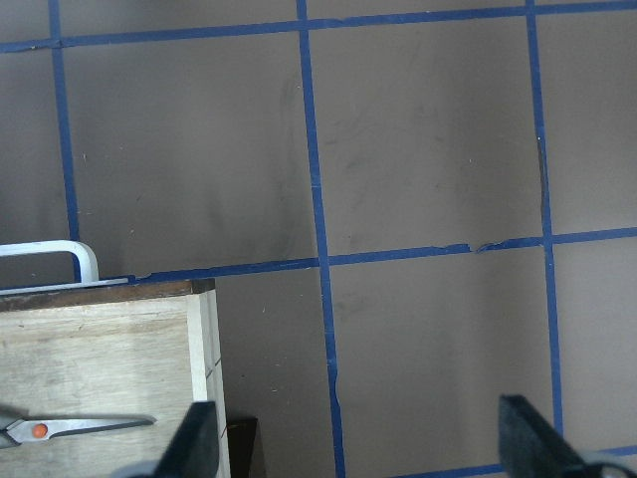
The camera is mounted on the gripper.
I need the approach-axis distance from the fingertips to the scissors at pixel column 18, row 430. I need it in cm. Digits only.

16.7

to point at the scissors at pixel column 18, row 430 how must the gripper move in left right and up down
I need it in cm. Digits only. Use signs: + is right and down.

(-23.7, +10.1)

